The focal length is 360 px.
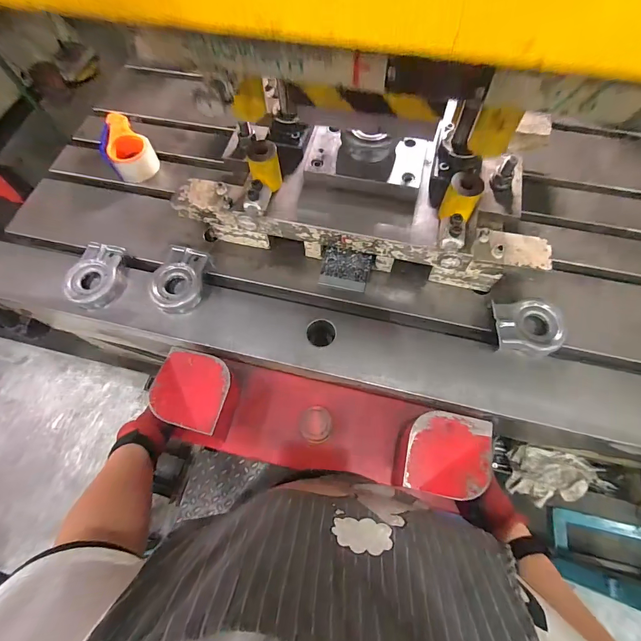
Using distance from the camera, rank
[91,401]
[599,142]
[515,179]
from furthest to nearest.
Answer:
[91,401]
[599,142]
[515,179]

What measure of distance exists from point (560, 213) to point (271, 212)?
23.00 inches

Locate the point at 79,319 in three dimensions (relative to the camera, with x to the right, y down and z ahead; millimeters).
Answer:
(-599, -2, 884)

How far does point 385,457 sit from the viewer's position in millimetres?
600

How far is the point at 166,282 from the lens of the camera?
65.5 centimetres

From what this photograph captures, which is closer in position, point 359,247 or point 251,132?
point 359,247

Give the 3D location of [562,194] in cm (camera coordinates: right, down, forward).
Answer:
(49.3, -25.7, 72.3)

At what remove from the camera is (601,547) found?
1.446m

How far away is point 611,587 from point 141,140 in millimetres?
1263

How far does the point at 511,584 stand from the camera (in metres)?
0.237

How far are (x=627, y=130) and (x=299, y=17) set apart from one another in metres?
0.975

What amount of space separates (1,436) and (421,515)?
1.167 meters

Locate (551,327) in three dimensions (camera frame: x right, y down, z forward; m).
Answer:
(0.388, 0.012, 0.598)

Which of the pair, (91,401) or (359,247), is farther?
(91,401)

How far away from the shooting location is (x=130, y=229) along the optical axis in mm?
738

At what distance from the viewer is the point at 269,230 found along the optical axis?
642 mm

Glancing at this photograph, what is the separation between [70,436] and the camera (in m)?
0.948

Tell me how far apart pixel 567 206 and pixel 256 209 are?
0.624 meters

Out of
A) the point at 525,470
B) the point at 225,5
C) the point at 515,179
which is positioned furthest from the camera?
the point at 525,470

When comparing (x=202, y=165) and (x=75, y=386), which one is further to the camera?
(x=75, y=386)

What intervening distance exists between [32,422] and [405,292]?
1056 millimetres

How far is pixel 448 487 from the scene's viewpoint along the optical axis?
1.629ft

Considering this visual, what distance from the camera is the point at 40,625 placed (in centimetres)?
21.9
